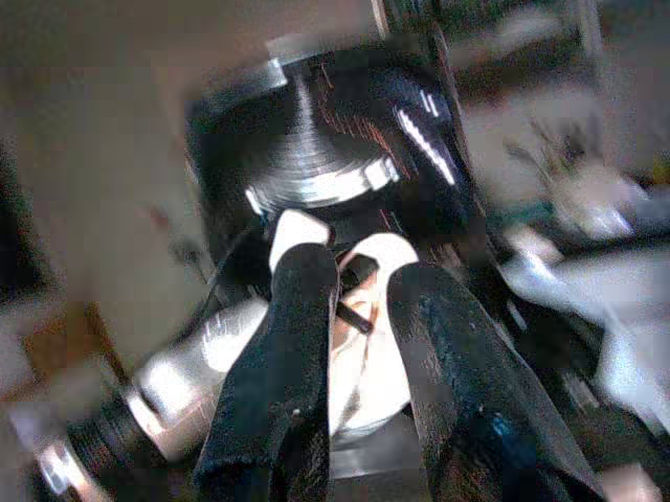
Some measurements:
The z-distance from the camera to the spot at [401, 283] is 9 centimeters.
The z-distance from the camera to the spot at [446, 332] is 7 centimeters.
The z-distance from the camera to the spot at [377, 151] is 74 centimeters.
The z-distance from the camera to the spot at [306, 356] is 6 centimeters.
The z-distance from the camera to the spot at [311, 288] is 8 centimeters.
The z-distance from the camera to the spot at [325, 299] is 8 centimeters.
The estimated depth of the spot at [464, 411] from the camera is 6 centimeters.
